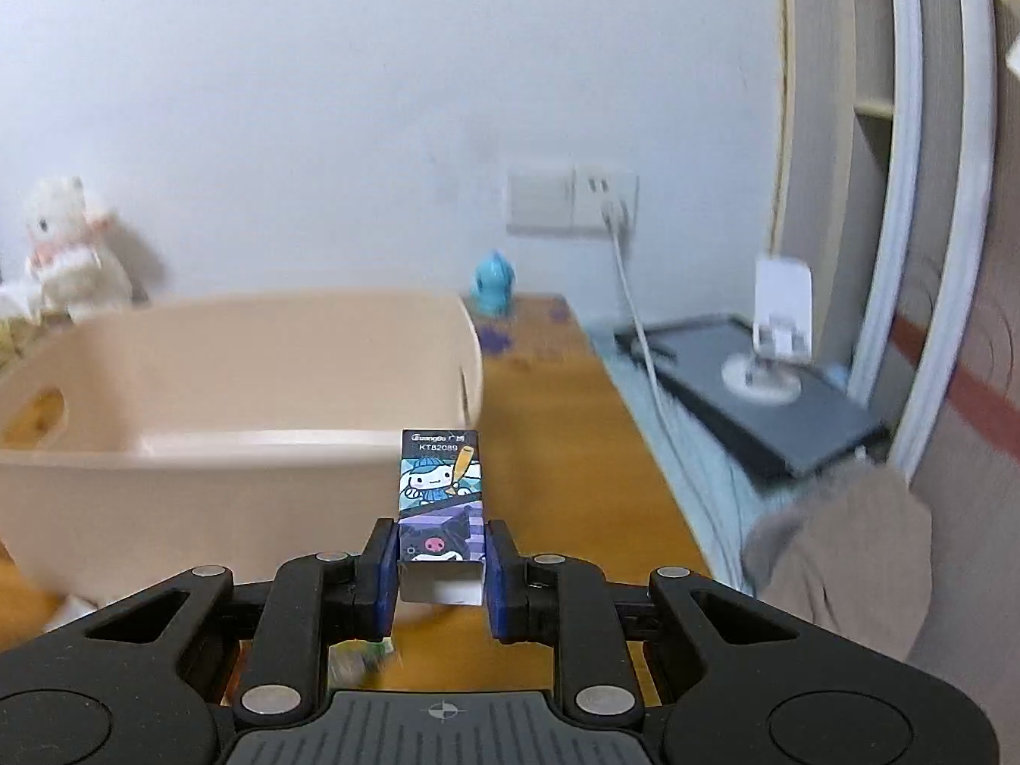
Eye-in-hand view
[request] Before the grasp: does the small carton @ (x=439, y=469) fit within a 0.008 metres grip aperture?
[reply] No.
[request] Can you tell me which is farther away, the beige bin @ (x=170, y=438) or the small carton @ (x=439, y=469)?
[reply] The beige bin.
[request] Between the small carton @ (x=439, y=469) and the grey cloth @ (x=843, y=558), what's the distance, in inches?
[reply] 17 inches.
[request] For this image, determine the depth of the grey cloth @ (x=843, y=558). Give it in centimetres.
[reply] 39 centimetres.
